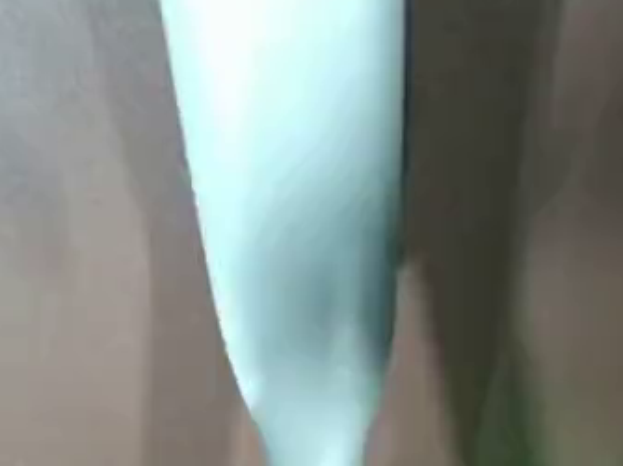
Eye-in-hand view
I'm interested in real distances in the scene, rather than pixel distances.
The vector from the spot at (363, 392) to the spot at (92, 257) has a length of 101 millimeters.
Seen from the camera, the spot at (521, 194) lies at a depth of 191 millimeters.
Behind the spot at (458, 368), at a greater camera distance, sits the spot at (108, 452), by 42 millimeters.
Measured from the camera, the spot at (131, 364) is 244 millimeters away.
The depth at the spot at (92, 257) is 223 millimeters.
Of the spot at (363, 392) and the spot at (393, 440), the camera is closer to the spot at (363, 392).
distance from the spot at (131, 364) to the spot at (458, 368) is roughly 106 millimeters
